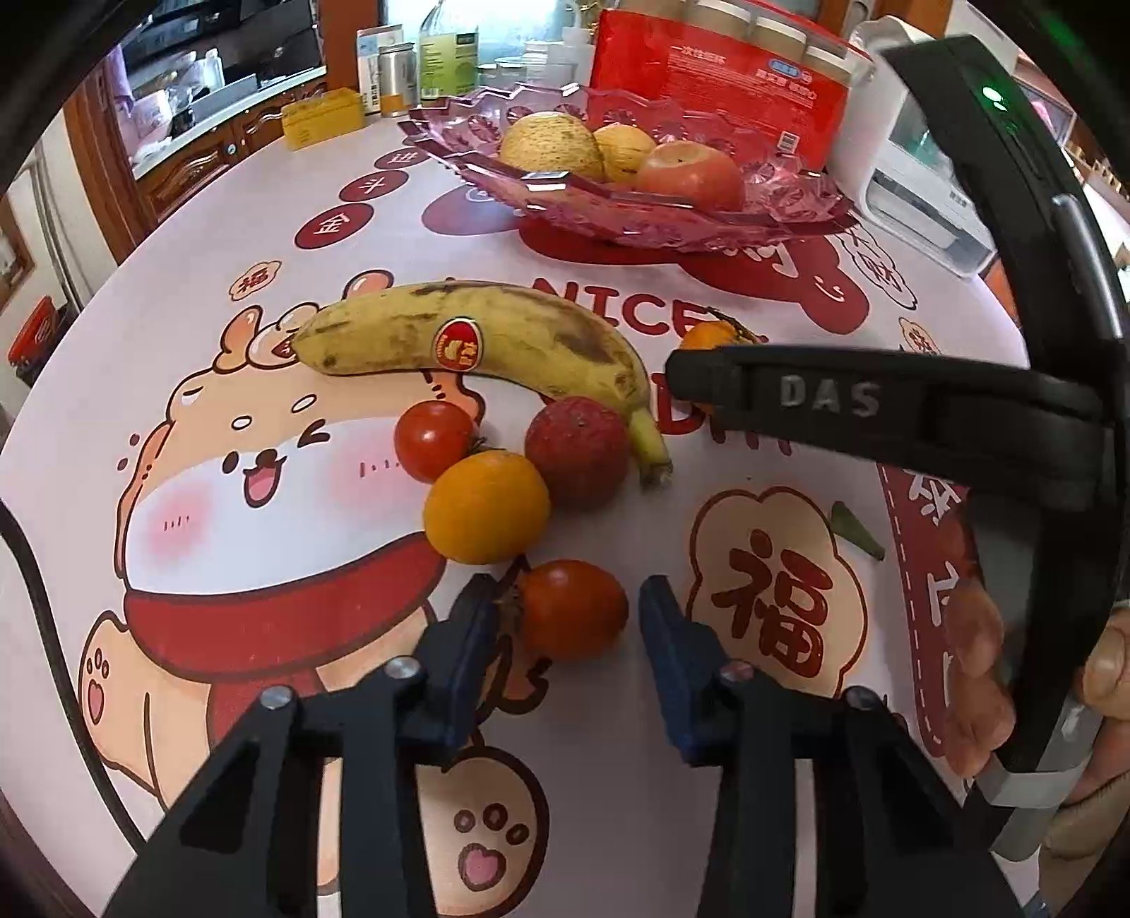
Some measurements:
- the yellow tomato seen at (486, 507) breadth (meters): 0.036
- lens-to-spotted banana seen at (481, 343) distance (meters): 0.143
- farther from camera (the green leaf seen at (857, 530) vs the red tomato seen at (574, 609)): green leaf
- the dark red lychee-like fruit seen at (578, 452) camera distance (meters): 0.124
